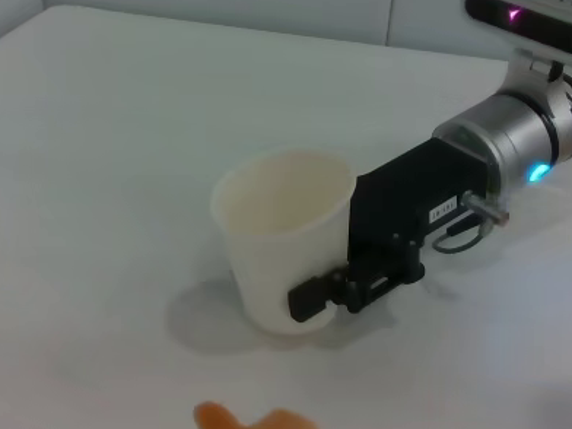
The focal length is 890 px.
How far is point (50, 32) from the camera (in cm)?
92.4
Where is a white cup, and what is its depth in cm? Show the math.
Location: (282, 205)
Edges: (267, 330), (288, 151)
Apparent size = √((288 − 267)² + (330 − 151)²) = 180 px
True size ≈ 9.8 cm
Depth = focal length × true size ÷ apparent size = 890 × 9.8 ÷ 180 = 48.5 cm
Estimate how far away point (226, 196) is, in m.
0.475
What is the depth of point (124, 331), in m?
0.480
